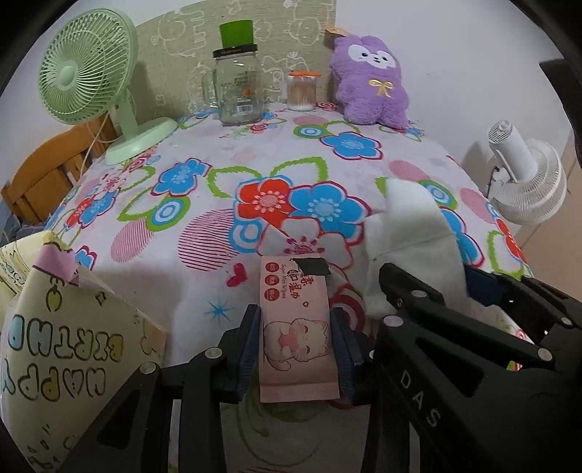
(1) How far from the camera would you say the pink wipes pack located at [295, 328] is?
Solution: 114 mm
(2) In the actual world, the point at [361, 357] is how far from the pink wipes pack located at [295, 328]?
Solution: 48 mm
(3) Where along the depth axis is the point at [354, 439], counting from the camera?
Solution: 84 mm
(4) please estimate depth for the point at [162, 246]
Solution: 164 mm
